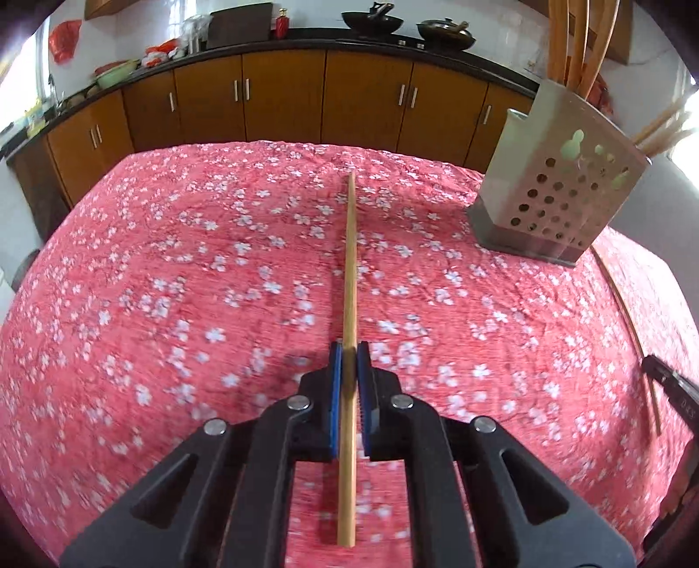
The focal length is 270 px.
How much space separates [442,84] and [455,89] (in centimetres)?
6.7

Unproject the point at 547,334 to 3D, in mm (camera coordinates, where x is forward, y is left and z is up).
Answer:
(149, -140, -34)

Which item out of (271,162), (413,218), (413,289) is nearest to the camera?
(413,289)

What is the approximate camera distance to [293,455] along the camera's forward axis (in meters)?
0.063

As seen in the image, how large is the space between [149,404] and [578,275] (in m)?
0.352

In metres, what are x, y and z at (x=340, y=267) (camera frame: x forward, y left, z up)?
(0.167, 0.005, 0.011)

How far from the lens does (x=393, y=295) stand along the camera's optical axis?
6.20 inches

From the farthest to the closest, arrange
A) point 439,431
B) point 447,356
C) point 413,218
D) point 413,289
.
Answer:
1. point 413,218
2. point 413,289
3. point 447,356
4. point 439,431

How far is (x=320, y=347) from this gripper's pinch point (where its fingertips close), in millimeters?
15

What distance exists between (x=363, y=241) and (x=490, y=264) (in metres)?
0.099

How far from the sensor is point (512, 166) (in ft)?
0.494

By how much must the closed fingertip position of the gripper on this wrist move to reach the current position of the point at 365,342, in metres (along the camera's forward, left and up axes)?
(-0.015, -0.007, 0.010)

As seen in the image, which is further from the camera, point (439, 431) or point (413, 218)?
point (413, 218)

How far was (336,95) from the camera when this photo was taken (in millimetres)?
984

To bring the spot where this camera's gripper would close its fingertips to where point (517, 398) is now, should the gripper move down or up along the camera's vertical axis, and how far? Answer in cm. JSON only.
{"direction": "down", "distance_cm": 2.9}

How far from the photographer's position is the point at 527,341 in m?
0.144

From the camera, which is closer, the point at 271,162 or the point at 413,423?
the point at 413,423

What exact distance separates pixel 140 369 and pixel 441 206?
25.6 cm

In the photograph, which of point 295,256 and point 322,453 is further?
point 295,256

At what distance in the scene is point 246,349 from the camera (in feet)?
0.416

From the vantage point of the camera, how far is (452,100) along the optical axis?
96.4cm

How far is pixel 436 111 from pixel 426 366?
1.291 metres

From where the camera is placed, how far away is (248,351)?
0.414ft

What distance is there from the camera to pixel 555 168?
0.129 meters

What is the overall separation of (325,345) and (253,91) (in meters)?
1.291

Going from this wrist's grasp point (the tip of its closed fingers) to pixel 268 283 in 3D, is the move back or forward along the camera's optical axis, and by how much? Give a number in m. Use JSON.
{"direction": "forward", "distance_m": 0.023}

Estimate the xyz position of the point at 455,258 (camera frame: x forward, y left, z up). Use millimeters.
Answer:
(183, -77, 19)
